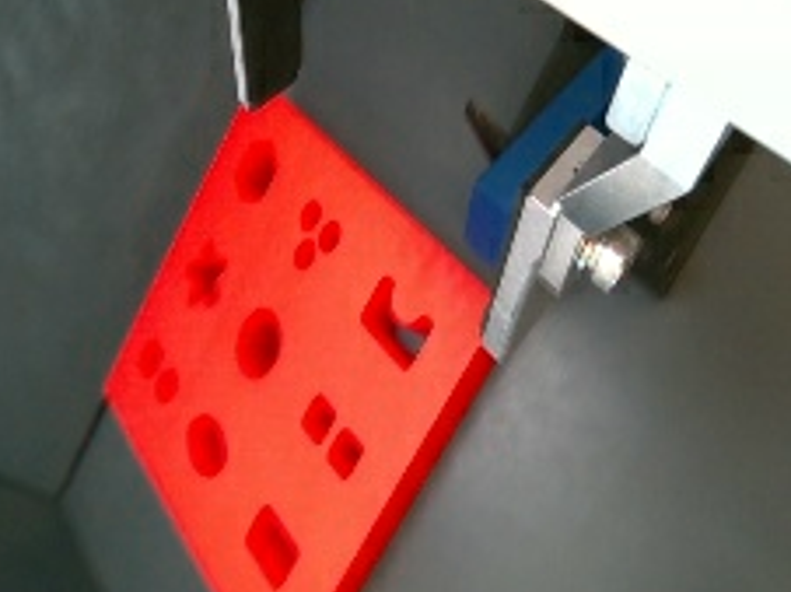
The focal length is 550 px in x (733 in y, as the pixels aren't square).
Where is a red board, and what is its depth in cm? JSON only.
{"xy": [302, 355], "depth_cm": 36.3}
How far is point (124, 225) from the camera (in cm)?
47.9
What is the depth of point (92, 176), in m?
0.464
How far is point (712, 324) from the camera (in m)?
0.299
